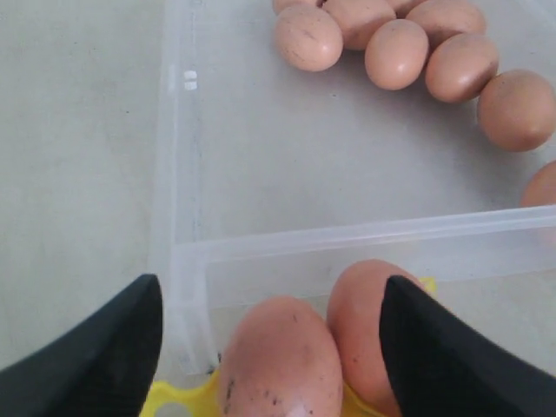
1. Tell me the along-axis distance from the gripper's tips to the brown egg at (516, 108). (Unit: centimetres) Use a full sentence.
Depth-wise, along the approach, the brown egg at (516, 108) lies in front of the fingers by 13.8 cm.
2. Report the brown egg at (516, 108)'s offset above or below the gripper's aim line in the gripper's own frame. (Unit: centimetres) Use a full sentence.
For the arm to point straight at the brown egg at (516, 108), its up/down shift in the tool frame is 3.1 cm up.
